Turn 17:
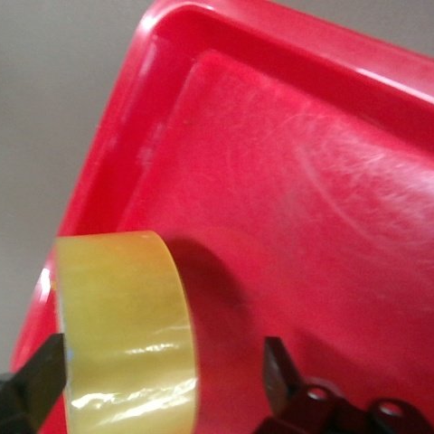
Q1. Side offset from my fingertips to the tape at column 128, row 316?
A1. left 17 mm

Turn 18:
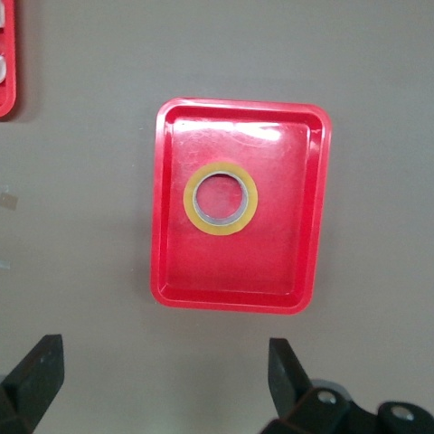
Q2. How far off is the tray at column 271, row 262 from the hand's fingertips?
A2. 446 mm

